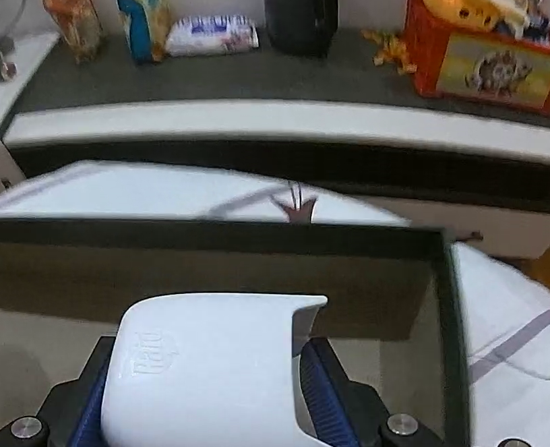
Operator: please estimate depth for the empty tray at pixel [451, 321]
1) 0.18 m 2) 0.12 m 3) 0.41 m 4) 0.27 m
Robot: 2
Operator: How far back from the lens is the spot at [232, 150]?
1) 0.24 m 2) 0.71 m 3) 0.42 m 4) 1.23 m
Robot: 2
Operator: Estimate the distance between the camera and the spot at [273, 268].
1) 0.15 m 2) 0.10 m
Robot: 1
